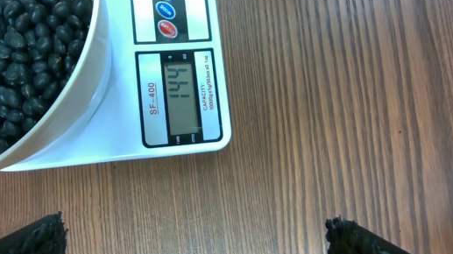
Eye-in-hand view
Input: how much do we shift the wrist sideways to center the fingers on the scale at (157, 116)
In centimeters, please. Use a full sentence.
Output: The side-to-side move that centers the gripper on the scale at (157, 116) is 3 centimeters left.
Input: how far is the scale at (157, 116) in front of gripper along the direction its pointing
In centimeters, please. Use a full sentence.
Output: The forward offset of the scale at (157, 116) from the gripper's fingertips along the gripper's pointing direction is 11 centimeters.
